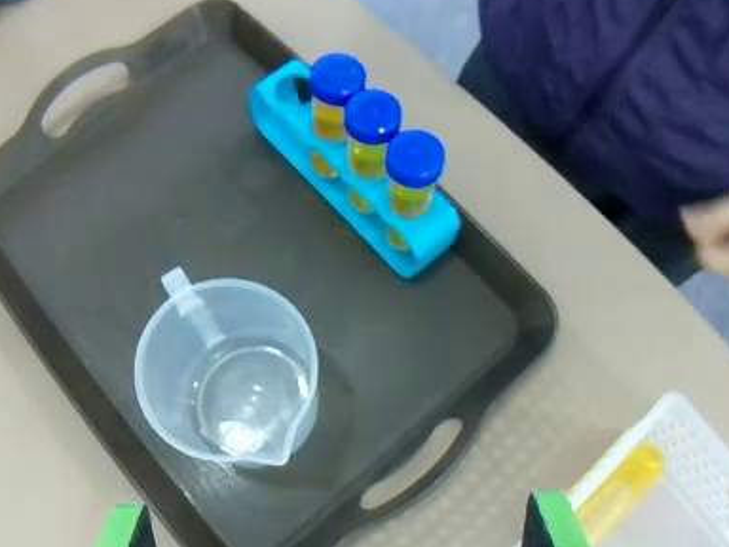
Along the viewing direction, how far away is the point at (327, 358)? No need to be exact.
about 460 mm
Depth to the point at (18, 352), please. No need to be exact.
about 460 mm
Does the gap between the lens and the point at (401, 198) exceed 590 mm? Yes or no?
no
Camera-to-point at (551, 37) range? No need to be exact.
about 545 mm
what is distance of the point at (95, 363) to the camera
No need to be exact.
about 454 mm
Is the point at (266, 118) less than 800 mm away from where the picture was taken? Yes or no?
yes
